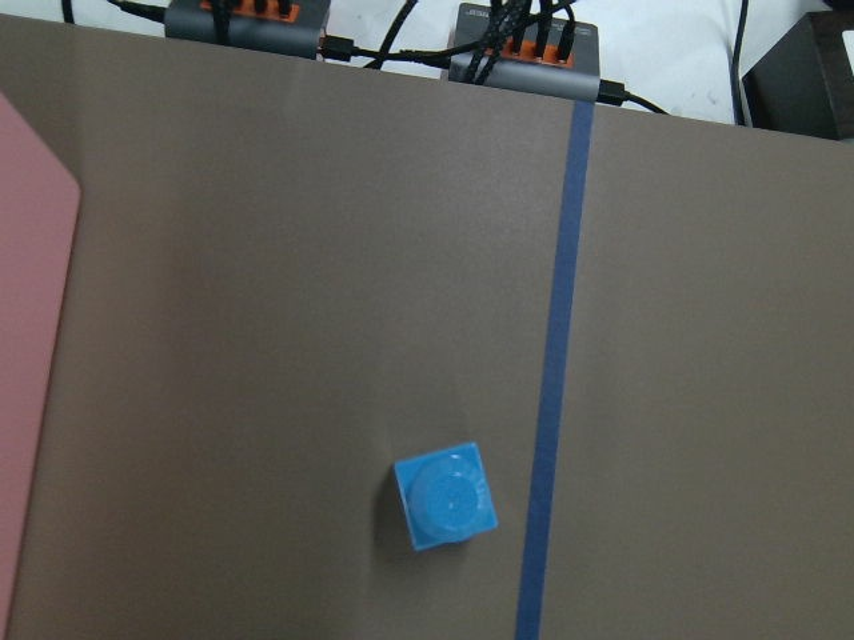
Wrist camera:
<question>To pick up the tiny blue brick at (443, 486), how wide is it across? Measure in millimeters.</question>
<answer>30 millimeters</answer>
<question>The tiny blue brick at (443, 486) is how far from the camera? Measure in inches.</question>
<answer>8.4 inches</answer>
